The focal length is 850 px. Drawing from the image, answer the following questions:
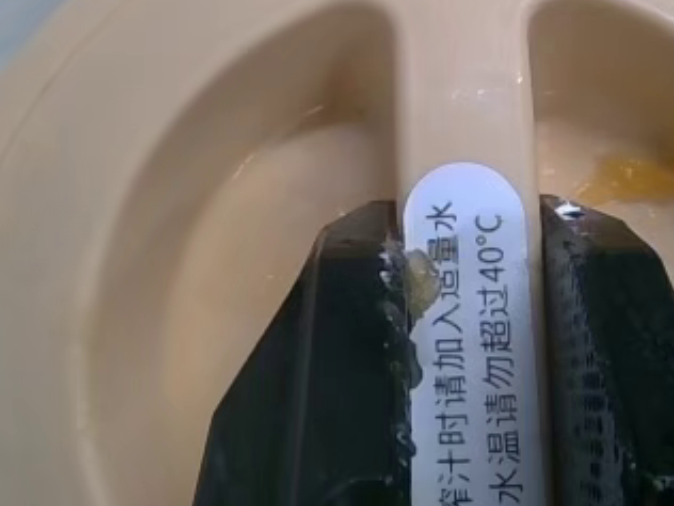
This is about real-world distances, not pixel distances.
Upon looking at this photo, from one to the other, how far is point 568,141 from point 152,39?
0.193 ft

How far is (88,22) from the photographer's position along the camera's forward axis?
0.11m

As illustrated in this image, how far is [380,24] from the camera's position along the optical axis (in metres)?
0.11

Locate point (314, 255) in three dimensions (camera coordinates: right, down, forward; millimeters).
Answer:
(-2, 0, 84)

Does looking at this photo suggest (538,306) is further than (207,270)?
No

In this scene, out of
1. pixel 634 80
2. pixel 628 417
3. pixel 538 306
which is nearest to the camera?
pixel 628 417

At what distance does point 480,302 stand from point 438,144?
2.1 centimetres

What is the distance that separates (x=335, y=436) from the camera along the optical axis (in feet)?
0.21

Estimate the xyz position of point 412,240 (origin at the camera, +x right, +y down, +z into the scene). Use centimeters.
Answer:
(0.8, -0.1, 9.0)

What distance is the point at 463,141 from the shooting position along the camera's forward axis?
98mm

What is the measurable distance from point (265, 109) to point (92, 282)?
0.03 m

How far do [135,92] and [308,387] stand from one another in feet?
0.19

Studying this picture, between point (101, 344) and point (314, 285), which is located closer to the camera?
point (314, 285)

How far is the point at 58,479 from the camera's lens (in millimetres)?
101

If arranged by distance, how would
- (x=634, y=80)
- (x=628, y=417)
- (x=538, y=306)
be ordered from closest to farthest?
(x=628, y=417)
(x=538, y=306)
(x=634, y=80)

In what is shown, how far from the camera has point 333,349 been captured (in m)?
0.07

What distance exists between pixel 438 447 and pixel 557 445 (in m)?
0.01

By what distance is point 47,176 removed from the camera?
0.10m

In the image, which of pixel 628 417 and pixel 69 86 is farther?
pixel 69 86

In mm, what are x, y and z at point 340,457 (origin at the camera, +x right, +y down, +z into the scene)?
(0, 14, 62)

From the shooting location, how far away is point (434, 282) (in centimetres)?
8.8

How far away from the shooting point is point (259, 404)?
0.224ft

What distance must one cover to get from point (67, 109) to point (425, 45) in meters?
0.05
